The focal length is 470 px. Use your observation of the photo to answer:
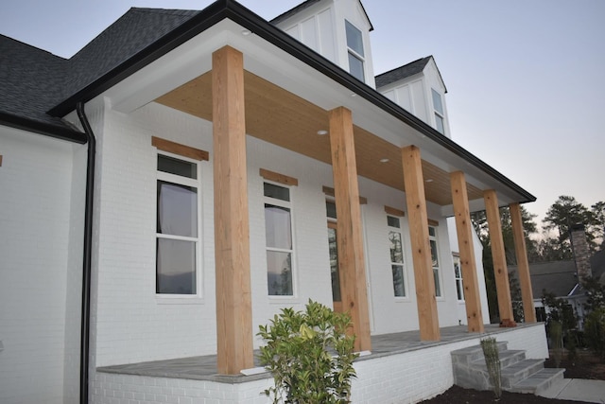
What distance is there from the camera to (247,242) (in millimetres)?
4227

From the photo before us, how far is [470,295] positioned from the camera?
8930 mm

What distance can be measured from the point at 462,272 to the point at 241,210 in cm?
617

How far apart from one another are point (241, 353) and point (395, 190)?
8.70m

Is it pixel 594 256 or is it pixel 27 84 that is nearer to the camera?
pixel 27 84

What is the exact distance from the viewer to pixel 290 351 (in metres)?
3.19

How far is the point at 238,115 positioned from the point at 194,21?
0.92 m

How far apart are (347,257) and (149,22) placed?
4.30 m

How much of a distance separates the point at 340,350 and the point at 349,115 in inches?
147

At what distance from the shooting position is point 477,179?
34.0 feet

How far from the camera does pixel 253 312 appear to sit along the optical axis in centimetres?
729

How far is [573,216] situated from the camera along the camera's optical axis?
143 feet

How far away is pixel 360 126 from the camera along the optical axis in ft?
23.3

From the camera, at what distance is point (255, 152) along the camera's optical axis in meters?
8.05

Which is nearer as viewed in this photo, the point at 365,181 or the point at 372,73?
the point at 372,73

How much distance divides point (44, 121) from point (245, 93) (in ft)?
8.09

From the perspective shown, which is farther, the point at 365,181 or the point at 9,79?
the point at 365,181

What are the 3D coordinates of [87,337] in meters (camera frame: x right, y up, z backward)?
(-2.44, -1.53, -5.35)

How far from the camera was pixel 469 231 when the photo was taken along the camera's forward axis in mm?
9055

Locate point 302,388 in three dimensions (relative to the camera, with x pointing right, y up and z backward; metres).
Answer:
(0.00, -1.23, -3.13)

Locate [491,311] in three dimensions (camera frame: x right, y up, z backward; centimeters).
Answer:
(820, -477, -2052)

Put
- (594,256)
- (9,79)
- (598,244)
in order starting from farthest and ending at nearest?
(598,244)
(594,256)
(9,79)

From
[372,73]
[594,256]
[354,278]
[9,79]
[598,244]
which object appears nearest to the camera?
[354,278]
